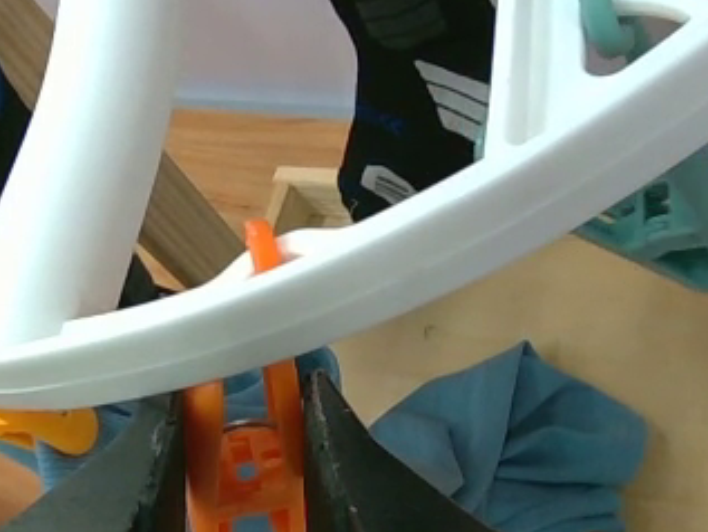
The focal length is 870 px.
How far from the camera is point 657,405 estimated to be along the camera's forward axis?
54.6 cm

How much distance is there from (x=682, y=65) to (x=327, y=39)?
0.62 meters

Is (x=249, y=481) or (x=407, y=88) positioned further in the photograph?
(x=407, y=88)

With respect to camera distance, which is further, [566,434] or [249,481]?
[566,434]

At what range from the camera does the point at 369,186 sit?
0.60m

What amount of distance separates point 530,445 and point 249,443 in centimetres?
43.5

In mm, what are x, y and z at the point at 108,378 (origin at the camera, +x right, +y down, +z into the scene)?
(-34, 16, 118)

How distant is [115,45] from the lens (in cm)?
14.0

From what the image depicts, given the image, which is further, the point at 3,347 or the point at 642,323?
the point at 642,323

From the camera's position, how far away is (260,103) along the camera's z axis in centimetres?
78.4

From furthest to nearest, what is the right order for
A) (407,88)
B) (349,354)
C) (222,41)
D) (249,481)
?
(222,41) → (349,354) → (407,88) → (249,481)

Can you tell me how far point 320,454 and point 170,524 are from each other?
0.03m

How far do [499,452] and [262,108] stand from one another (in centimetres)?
39.5

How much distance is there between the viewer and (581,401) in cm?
54.2

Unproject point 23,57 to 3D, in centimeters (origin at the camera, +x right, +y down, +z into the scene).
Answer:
(-13.3, -8.4, 33.7)

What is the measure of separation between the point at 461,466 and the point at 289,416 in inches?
17.01

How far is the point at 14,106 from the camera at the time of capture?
326 mm

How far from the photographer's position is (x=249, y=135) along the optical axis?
770mm

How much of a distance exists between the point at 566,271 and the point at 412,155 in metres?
0.14

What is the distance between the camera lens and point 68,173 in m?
0.13

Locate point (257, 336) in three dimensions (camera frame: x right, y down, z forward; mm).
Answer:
(-12, 9, 110)

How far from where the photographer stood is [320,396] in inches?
4.92

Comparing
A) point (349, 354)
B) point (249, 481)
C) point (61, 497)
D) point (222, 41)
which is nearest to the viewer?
point (61, 497)
